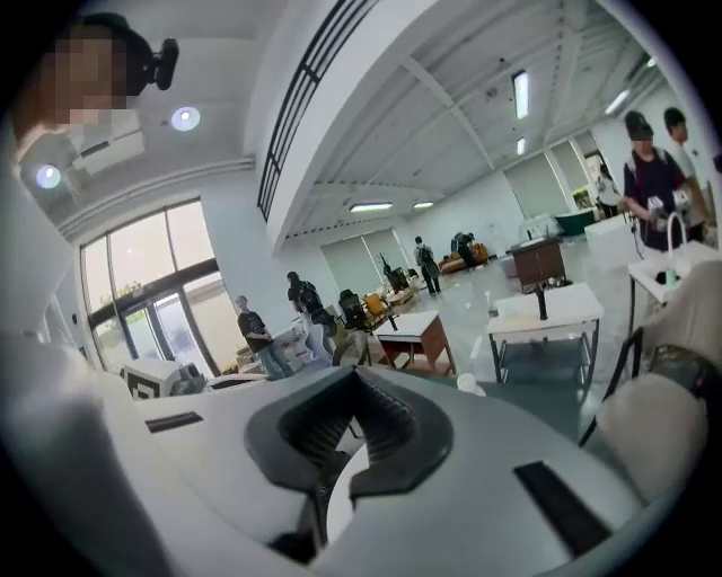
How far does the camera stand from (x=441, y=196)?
4780 millimetres

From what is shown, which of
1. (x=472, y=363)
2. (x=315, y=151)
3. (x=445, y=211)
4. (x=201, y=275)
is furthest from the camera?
(x=445, y=211)

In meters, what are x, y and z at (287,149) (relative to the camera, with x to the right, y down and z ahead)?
(-1.036, -1.982, 2.012)

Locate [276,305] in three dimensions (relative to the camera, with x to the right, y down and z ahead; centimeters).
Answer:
(-181.4, 49.0, 360.6)

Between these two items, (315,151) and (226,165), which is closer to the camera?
(315,151)

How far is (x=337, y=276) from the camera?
463.0 centimetres

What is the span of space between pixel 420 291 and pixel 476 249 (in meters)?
2.324

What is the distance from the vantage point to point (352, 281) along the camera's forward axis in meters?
4.830

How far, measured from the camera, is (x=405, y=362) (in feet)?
6.641

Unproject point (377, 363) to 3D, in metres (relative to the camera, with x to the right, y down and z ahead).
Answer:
(0.261, 1.063, 2.153)

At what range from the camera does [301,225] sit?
367.0 centimetres

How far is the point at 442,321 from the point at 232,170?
19.707 ft

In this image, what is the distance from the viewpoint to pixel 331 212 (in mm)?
3665

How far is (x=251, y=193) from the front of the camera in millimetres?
3634

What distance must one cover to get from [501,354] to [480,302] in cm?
220.8

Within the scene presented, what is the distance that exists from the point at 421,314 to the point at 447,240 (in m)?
4.762

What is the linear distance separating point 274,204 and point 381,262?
3.606 meters

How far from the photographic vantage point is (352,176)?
2571mm

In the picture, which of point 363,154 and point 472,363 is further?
point 363,154

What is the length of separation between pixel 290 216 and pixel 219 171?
3017 millimetres

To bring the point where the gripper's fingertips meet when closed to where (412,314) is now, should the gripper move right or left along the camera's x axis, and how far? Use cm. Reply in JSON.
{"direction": "right", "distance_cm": 61.2}

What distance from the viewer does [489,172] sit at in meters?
3.721

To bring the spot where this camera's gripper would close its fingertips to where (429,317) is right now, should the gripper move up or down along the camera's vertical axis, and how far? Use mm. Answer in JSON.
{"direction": "down", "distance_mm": 273}

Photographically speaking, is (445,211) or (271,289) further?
(445,211)

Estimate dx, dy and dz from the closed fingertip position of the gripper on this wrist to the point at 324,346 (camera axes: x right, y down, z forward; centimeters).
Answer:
(-32.5, 56.7, 151.4)

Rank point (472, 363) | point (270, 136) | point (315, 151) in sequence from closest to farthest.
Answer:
point (315, 151)
point (472, 363)
point (270, 136)

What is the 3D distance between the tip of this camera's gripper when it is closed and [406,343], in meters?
1.871
